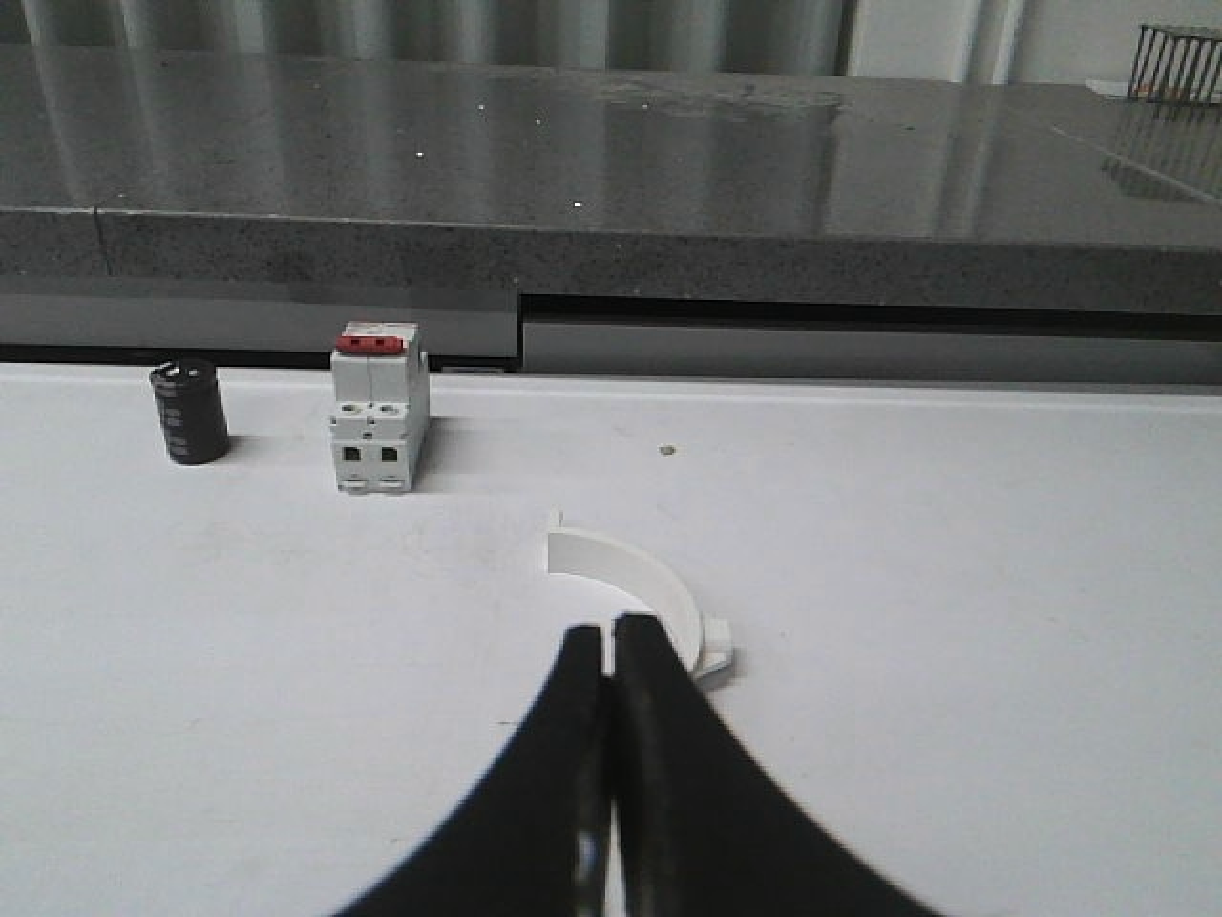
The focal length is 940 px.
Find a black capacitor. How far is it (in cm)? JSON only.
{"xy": [184, 383], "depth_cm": 45.4}
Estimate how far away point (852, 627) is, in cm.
39.0
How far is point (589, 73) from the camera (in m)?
1.004
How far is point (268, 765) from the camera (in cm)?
31.8
